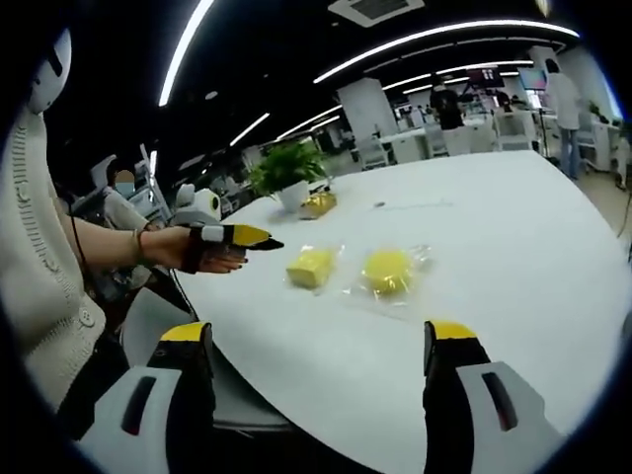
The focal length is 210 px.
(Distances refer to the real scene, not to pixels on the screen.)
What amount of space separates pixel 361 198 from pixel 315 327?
593mm

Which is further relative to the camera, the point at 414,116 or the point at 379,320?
the point at 414,116

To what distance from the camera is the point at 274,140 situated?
546.0cm

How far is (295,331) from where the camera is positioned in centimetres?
31.4

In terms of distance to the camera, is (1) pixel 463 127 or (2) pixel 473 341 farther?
(1) pixel 463 127

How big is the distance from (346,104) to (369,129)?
993 millimetres

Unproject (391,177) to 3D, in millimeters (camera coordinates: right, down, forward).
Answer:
(349, -267, 920)

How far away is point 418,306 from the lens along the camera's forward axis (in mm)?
259

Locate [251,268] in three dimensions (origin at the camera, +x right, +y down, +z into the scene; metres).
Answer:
(-0.205, 0.106, 0.615)

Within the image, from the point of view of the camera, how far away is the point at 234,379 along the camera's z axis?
253mm

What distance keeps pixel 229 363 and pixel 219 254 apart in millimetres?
196

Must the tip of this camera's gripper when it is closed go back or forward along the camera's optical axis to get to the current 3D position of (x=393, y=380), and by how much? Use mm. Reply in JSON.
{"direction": "forward", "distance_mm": 51}

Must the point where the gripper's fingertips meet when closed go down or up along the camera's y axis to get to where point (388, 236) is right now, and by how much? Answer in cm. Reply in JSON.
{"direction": "up", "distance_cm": 4.9}

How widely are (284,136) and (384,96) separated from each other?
3.051 meters

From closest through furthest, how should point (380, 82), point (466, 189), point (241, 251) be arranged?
point (241, 251), point (466, 189), point (380, 82)

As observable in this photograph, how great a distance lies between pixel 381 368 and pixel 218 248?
0.289 m

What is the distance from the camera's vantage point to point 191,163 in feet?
16.277

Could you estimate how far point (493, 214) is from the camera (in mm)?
344

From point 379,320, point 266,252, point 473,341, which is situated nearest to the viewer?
point 473,341

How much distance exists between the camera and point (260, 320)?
1.212ft

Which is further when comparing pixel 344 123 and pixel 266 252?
pixel 344 123

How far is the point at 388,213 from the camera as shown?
0.574 metres

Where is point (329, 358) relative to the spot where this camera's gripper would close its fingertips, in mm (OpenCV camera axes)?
(4, 112, 115)

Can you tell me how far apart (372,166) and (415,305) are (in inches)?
138.93

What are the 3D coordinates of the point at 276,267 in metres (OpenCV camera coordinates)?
(-0.110, 0.090, 0.552)

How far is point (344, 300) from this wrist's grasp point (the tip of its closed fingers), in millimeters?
222

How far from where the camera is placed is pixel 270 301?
1.365 ft
